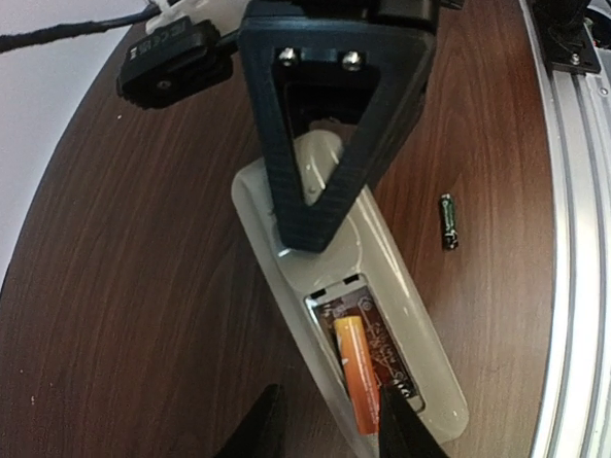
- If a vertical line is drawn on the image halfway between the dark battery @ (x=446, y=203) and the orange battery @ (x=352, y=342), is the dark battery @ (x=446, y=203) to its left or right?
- right
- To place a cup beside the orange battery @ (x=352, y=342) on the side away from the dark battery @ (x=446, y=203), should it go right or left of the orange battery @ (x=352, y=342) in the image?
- left
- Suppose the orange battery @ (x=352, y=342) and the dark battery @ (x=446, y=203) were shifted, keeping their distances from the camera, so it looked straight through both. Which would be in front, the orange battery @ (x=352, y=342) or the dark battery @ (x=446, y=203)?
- the orange battery
